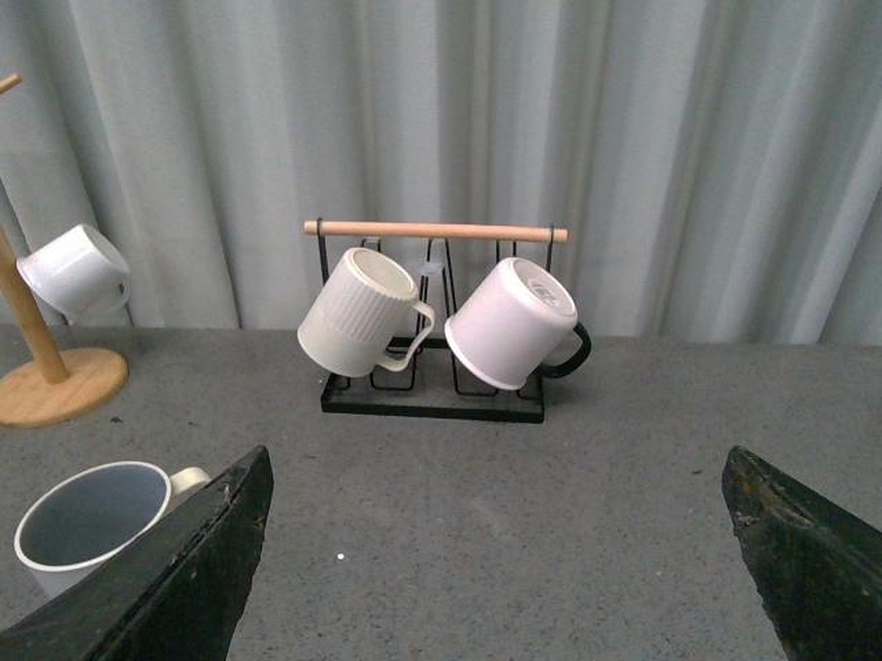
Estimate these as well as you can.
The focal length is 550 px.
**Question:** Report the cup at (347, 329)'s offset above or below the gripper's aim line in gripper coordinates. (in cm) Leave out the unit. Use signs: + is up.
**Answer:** -16.7

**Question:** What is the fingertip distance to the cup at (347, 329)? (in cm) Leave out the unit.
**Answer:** 39.4

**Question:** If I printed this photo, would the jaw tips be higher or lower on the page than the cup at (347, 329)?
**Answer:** lower

